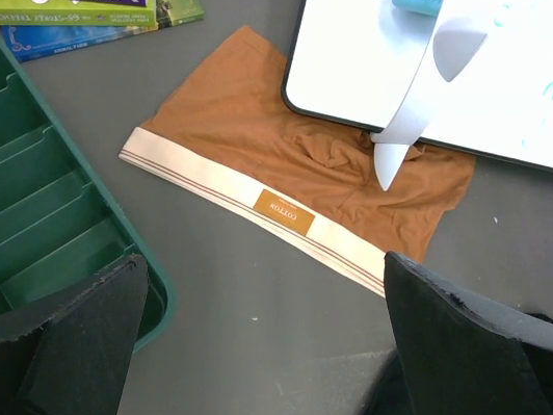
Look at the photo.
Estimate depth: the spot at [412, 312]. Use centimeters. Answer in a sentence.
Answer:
Relative to the camera, the spot at [412, 312] sits at a depth of 12.0 cm.
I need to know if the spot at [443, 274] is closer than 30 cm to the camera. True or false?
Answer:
False.
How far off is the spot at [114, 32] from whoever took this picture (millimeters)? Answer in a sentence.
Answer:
In this image, the depth of the spot at [114, 32] is roughly 432 mm.
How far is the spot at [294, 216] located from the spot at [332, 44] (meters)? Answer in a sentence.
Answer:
Going straight from the spot at [294, 216] to the spot at [332, 44] covers 0.180 m.
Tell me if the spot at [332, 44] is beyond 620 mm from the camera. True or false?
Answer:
False.
